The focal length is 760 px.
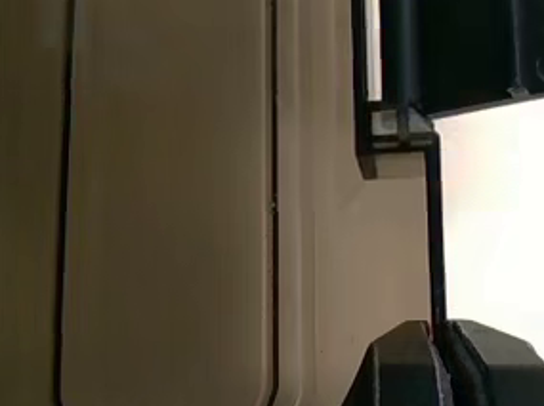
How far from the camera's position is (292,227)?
0.413ft

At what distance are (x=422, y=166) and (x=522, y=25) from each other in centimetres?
2.5

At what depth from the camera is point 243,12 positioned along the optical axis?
0.456 ft

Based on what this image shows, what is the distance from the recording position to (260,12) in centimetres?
13.8

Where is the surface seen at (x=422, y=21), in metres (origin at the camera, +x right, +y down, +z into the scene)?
(0.023, -0.028, 0.119)

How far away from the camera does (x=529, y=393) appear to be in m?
0.067

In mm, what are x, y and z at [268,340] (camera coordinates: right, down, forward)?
(-1, 23, 123)

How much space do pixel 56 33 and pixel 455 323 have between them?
0.089 meters

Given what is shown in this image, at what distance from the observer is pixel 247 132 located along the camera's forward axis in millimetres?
134

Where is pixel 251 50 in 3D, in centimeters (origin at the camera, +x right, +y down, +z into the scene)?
(-0.3, -2.6, 13.7)

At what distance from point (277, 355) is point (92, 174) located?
0.150 ft

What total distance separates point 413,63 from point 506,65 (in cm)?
1.4

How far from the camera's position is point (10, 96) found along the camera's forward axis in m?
0.139

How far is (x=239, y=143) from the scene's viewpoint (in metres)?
0.133

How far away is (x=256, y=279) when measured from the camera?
0.412ft

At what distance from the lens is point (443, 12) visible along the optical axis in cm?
11.7
